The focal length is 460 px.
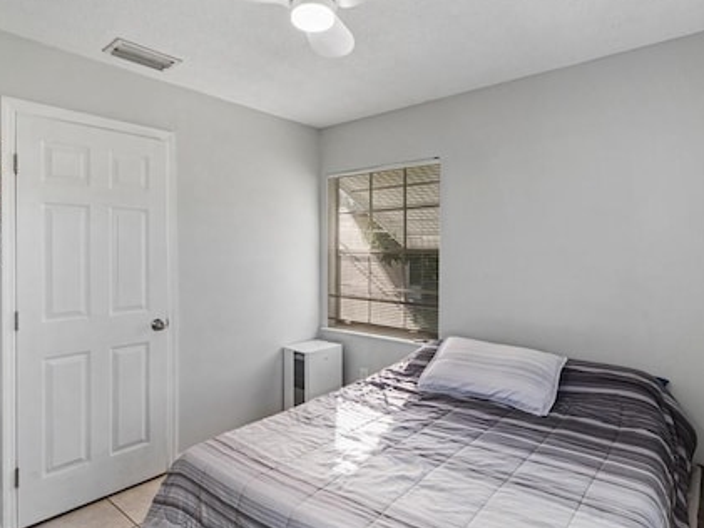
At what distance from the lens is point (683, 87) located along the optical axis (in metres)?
2.35

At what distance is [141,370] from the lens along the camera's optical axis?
8.88ft

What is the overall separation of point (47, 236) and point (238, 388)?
163 cm

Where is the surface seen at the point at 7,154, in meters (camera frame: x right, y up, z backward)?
(-1.69, 0.54, -2.13)

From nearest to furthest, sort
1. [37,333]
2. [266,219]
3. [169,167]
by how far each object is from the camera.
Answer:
1. [37,333]
2. [169,167]
3. [266,219]

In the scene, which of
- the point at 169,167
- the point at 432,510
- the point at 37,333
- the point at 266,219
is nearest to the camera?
the point at 432,510

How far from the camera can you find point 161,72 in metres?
2.64

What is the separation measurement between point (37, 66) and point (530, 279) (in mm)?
2972

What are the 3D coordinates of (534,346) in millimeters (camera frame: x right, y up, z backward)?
(1086, -494, -2828)

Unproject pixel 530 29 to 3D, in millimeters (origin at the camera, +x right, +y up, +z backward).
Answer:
(859, 1139, -2231)

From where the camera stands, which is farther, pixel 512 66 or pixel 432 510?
pixel 512 66

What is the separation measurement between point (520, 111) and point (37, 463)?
3.34m

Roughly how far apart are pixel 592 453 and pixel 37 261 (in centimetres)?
268

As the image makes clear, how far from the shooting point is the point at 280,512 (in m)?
1.45

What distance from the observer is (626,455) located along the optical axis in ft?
5.98

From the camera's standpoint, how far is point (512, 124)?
2880mm

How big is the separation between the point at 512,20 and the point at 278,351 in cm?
269

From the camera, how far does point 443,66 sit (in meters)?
2.63

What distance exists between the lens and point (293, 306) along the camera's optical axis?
3.70m

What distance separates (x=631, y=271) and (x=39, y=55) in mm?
3286

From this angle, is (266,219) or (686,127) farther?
(266,219)

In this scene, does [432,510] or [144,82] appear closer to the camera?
[432,510]

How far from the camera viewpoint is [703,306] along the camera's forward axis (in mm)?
2332
